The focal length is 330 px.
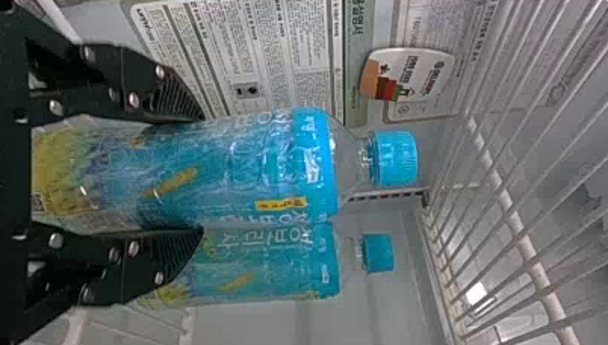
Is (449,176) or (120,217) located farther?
(449,176)

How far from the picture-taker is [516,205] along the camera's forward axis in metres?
0.204

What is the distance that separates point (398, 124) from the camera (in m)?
0.308

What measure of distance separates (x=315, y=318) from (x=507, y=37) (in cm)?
32.5

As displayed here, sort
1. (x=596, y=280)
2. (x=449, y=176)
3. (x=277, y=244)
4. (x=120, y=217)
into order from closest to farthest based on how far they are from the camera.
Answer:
(x=120, y=217) < (x=277, y=244) < (x=449, y=176) < (x=596, y=280)

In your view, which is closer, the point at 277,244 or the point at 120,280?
the point at 120,280

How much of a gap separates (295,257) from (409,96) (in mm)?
161

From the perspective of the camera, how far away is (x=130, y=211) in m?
0.151

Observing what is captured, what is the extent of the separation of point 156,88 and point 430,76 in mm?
204

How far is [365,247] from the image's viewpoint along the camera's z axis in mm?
260

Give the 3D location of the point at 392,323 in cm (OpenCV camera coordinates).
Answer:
(9.9, 16.8, 36.5)

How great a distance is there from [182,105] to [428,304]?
342 millimetres

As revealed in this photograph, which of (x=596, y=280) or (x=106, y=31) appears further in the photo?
(x=596, y=280)

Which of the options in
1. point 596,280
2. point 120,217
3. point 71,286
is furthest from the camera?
point 596,280

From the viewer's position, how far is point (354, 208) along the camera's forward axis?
0.421 m

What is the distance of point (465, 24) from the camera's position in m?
0.228

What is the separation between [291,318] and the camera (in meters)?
0.376

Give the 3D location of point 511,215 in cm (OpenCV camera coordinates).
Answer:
(13.6, 2.8, 21.3)

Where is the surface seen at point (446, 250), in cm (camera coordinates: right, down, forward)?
(15.1, 8.3, 34.6)

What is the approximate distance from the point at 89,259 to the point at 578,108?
384 mm

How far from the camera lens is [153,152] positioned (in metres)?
0.148

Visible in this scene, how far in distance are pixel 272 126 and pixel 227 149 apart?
0.071 ft

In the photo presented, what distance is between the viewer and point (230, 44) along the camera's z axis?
0.236m
